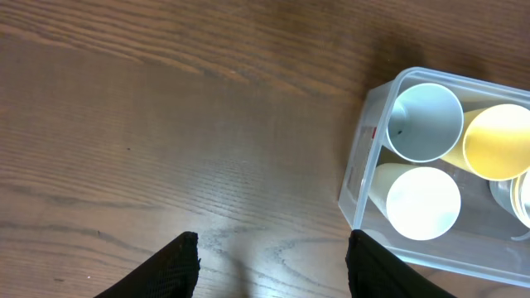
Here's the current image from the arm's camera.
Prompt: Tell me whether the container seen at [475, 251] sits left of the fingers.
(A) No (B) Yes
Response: (A)

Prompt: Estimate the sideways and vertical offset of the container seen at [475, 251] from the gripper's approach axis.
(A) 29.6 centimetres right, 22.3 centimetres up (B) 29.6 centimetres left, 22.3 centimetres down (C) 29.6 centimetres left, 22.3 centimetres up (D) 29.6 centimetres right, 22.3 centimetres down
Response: (D)

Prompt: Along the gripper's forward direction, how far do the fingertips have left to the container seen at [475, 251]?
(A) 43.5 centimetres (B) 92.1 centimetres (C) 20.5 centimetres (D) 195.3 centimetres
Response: (C)

